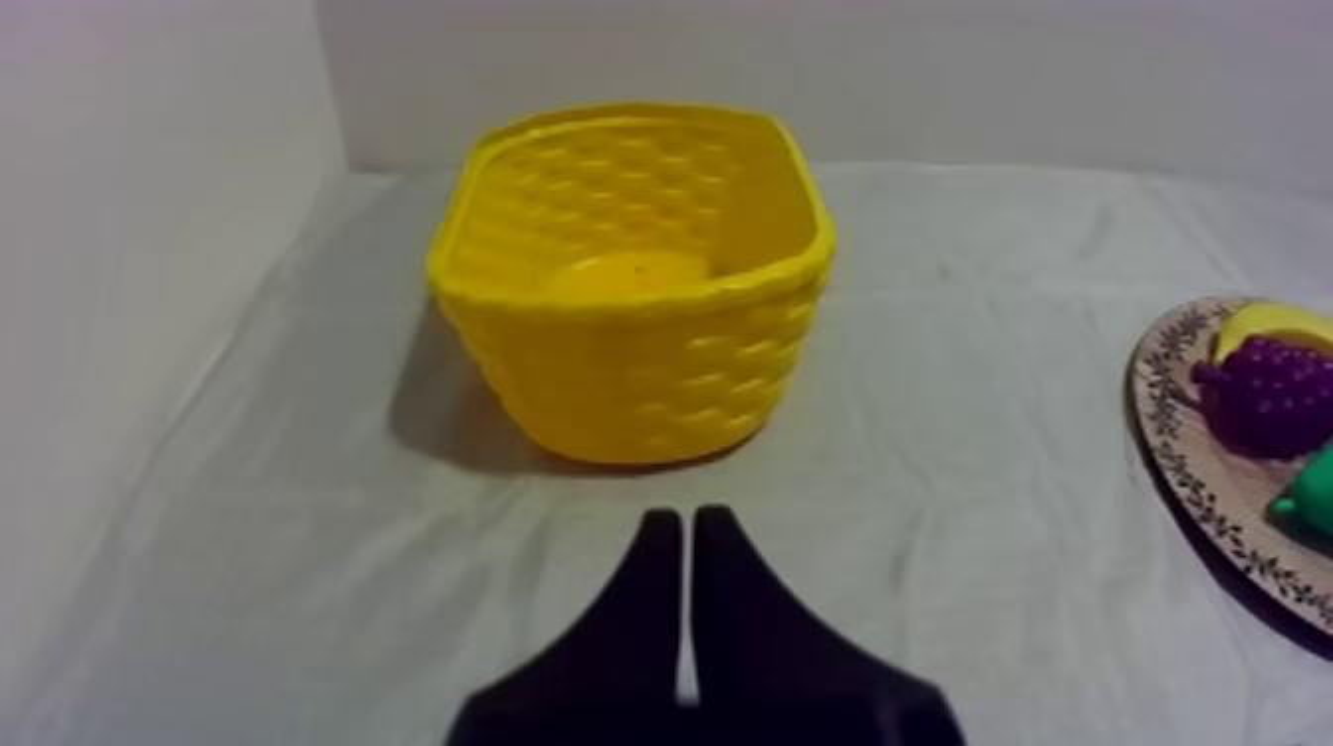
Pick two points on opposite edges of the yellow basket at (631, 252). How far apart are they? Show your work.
Actual span ≈ 17.4 cm
Edges: (431, 283), (824, 283)
Span in the image = 824 - 431 = 393 px
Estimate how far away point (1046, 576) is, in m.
0.32
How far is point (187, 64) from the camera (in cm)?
42.2
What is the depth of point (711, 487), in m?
0.38
